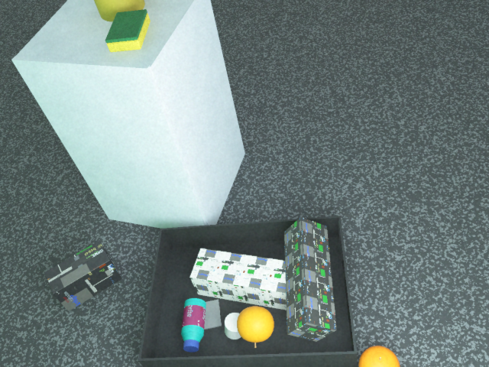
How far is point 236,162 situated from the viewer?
1.28 metres

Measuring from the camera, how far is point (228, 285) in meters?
1.00

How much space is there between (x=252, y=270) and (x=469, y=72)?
882 mm

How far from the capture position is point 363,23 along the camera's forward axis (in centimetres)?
163.6

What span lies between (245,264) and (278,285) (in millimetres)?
85

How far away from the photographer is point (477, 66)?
4.629 feet

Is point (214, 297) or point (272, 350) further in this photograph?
point (214, 297)

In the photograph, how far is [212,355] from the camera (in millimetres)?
984

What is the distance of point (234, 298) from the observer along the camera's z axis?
3.419 feet

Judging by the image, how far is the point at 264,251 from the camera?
1.12 m

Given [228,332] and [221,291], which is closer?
[228,332]

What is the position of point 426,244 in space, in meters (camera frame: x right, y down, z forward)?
(0.393, 0.131, 1.071)

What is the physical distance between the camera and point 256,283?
0.99m

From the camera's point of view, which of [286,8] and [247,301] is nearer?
[247,301]

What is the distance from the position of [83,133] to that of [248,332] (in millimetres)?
509

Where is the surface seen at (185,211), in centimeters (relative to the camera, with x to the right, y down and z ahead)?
(-13.3, 6.3, 111.9)

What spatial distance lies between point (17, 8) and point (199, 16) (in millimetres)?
1496
